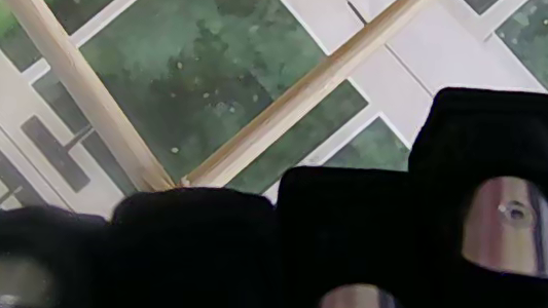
How much distance separates the camera from the spot at 494,215, in millimeters? Roughly is fine. Return JSON.
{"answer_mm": 80}
How much distance separates the camera from the spot at 521,218, in millimeters? Roughly is fine. Return JSON.
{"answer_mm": 80}
How much distance separates the camera from the spot at 64,136, in millimeters? Roughly is fine. Return JSON.
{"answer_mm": 525}
How much distance separates the camera from the spot at 527,113, in millimeters? Roughly is fine. Return JSON.
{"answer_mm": 90}
How much distance separates the camera from the spot at 250,148, in millimeters? Roughly is fine. Return JSON.
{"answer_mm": 289}
How much distance separates the camera from the spot at 265,161, in millimeters? Roughly is fine. Return JSON.
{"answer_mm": 510}
